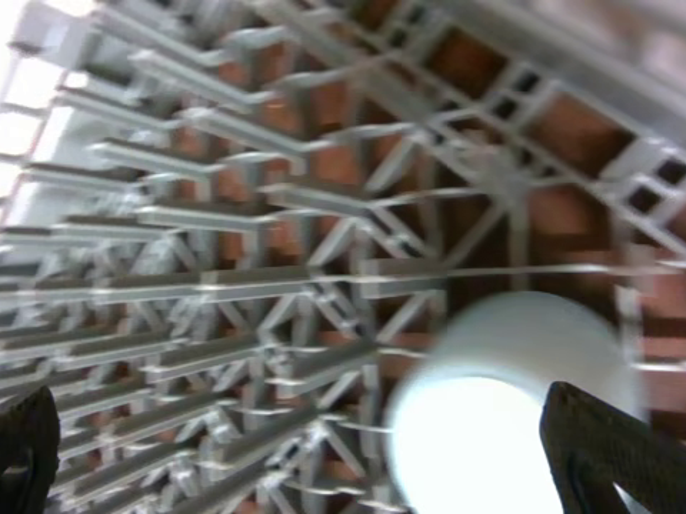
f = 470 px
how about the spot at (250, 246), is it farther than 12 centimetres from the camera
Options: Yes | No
Yes
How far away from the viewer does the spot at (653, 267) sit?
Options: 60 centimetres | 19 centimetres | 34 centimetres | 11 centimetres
19 centimetres
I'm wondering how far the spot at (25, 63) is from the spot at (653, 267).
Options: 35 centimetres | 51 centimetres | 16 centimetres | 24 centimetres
35 centimetres
